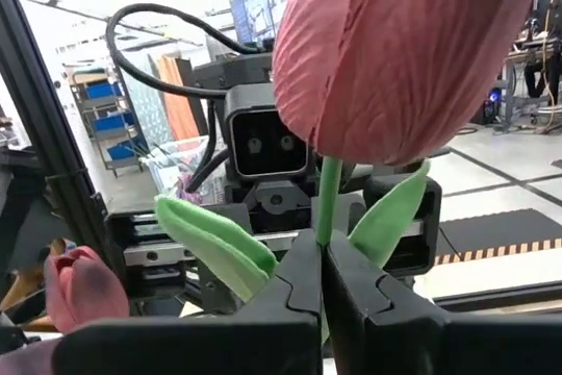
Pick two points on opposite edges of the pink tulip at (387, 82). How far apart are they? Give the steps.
Actual size ≈ 5.1 cm
Edge pixels: (273, 82), (494, 82)
Size in pixels = 494 - 273 = 221 px
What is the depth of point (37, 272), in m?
0.997
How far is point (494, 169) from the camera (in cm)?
317.6
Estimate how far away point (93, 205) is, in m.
0.406
